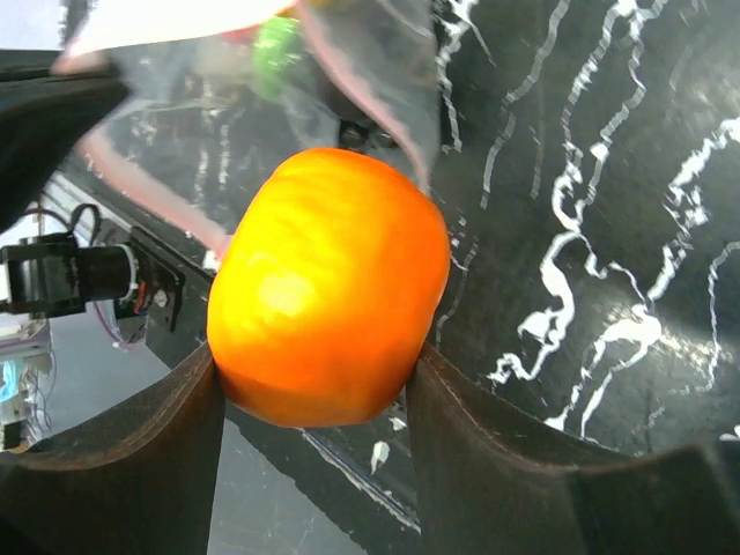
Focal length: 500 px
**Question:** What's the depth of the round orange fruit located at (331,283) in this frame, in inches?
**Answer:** 4.3 in

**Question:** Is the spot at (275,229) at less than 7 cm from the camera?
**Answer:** no

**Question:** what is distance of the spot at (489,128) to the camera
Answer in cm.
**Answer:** 29.8 cm

